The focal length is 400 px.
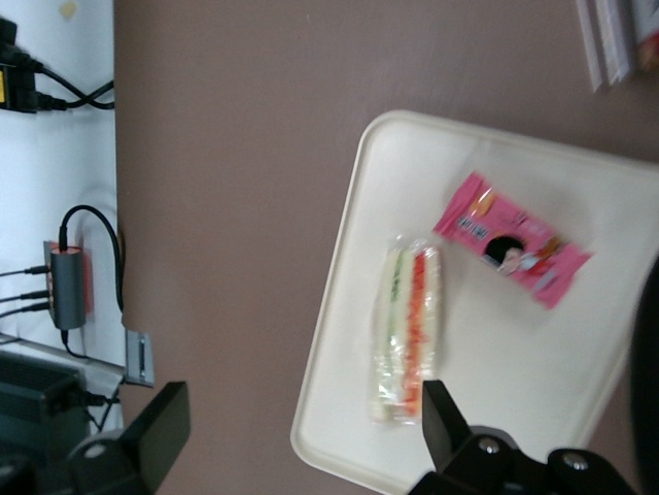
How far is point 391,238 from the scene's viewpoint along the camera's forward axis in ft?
1.205

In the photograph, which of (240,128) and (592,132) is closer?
(592,132)

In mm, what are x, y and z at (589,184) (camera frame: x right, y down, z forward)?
(206, -52, 317)

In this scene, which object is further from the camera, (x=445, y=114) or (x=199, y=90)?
(x=199, y=90)

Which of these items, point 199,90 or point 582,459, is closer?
point 582,459

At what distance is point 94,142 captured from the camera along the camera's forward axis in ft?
1.402

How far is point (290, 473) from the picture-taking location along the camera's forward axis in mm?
460

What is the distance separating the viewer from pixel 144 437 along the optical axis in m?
0.107

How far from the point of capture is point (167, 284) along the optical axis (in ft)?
1.447

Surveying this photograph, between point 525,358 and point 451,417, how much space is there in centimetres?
29.3

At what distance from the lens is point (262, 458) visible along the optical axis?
465mm

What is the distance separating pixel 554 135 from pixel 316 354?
298 millimetres

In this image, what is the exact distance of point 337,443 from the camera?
17.13 inches

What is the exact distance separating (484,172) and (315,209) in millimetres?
154

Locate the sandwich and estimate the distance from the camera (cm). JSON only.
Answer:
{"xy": [409, 327], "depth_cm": 32.1}

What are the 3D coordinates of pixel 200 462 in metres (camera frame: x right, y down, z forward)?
(-0.167, 0.267, 0.490)

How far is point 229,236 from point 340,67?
19.6cm

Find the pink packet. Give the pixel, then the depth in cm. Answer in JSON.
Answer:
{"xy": [512, 252], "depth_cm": 30.9}

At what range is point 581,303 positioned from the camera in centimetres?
33.9
